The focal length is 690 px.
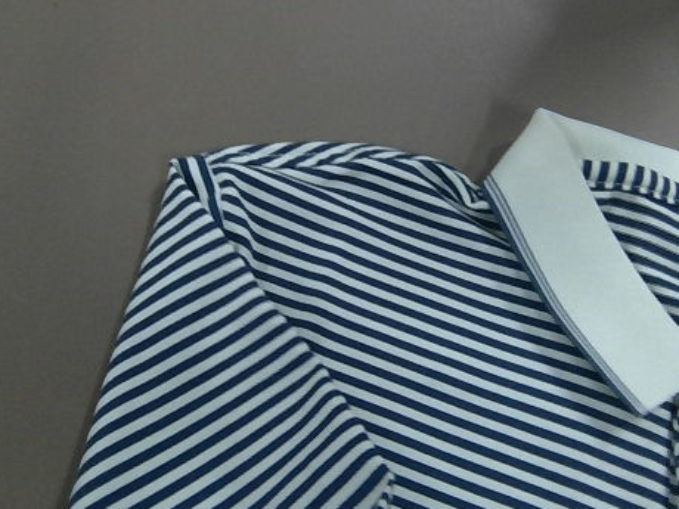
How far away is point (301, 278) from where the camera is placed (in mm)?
247

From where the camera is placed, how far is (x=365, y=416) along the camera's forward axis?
0.234 meters

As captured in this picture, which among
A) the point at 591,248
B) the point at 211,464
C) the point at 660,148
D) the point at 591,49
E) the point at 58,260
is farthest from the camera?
the point at 591,49

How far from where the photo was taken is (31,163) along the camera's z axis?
9.76 inches

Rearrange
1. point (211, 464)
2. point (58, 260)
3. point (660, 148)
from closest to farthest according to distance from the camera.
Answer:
1. point (211, 464)
2. point (58, 260)
3. point (660, 148)

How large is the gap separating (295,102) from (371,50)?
43 mm

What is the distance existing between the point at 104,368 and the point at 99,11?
147mm

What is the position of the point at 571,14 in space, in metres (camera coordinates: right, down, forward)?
(0.107, -0.111, 0.315)

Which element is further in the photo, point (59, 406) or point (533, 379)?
point (533, 379)

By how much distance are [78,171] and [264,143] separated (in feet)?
0.231

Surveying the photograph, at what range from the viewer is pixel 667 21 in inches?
12.62

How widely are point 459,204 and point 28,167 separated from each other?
0.529ft

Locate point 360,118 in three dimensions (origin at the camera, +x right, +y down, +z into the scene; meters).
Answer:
(0.009, -0.056, 0.279)

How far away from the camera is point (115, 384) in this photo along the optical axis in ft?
0.730

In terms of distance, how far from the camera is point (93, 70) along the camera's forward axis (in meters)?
0.266

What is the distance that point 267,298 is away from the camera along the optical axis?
0.238 metres

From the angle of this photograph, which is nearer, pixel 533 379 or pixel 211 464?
pixel 211 464

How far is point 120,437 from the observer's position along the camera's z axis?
0.709ft

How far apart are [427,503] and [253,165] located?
0.132m

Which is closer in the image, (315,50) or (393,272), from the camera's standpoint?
(393,272)

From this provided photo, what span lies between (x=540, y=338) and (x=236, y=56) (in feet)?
0.534

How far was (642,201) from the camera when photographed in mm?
269

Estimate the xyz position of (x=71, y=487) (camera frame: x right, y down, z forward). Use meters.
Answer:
(-0.083, 0.072, 0.213)
